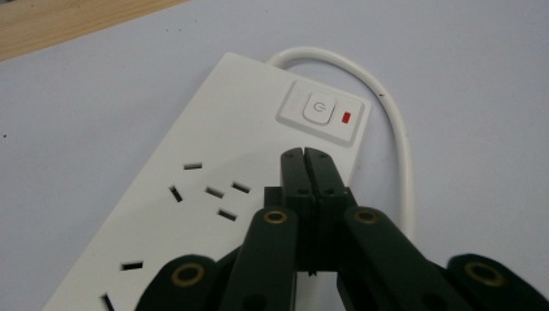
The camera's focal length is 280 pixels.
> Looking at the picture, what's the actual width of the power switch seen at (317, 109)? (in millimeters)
13 millimeters
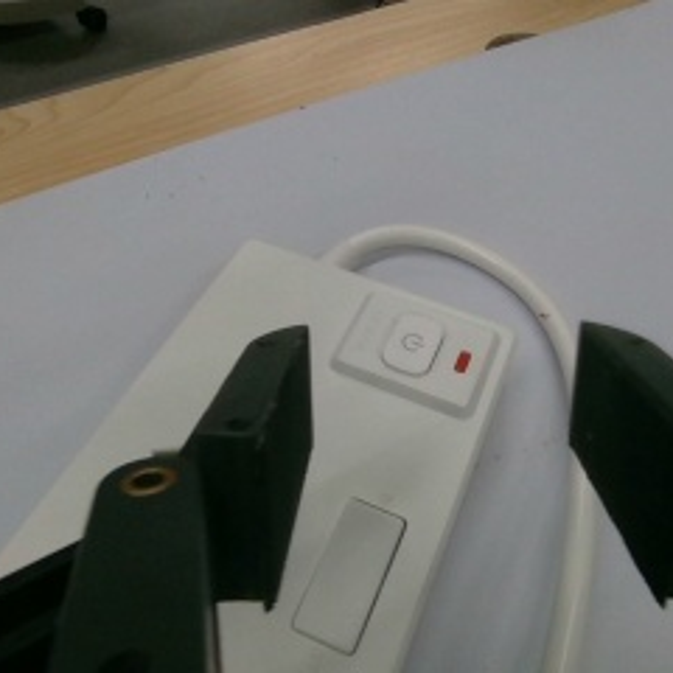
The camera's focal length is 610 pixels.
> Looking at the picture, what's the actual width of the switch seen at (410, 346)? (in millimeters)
13 millimeters
